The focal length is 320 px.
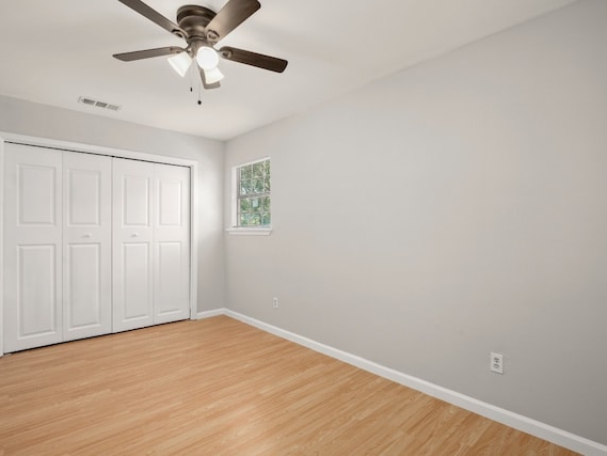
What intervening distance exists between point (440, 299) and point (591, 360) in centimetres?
84

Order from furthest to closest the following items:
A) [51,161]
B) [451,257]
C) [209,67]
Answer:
[51,161], [451,257], [209,67]

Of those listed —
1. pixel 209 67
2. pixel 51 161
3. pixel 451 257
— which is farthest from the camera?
pixel 51 161

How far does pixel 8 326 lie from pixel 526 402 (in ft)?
14.4

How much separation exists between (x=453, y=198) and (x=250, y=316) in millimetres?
2903

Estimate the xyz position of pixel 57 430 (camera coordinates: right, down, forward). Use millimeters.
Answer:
(-1480, 1219, 1916)

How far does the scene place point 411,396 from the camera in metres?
2.29

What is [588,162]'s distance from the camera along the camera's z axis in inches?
67.0

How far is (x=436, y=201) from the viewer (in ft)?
7.58

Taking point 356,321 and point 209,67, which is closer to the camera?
point 209,67

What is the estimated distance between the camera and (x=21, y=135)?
10.3 feet

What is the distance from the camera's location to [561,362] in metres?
1.78

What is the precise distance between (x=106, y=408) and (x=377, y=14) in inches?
121

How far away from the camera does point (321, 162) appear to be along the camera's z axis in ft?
10.4

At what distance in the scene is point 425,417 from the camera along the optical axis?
6.69 ft

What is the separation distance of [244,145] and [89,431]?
3.31 meters

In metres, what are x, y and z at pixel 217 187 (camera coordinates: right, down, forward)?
(-1.23, -0.58, 4.52)

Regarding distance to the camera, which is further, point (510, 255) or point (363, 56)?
point (363, 56)

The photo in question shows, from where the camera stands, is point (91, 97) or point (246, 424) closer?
point (246, 424)

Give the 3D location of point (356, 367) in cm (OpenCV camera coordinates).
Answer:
(47, 123, 278)

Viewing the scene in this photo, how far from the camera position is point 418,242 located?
2.41m

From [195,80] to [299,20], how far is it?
1222 millimetres

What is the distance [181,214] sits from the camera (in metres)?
4.23
